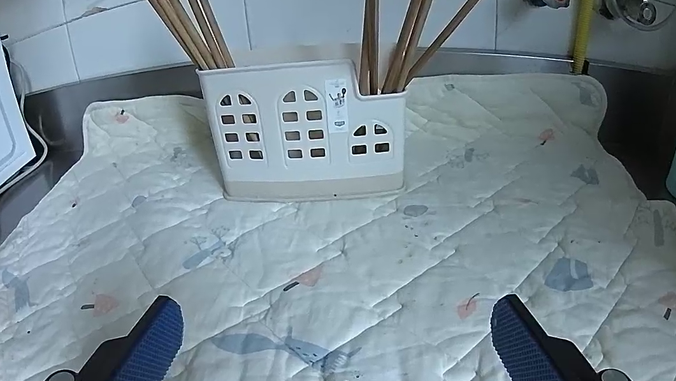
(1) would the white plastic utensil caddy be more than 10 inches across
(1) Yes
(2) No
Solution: 2
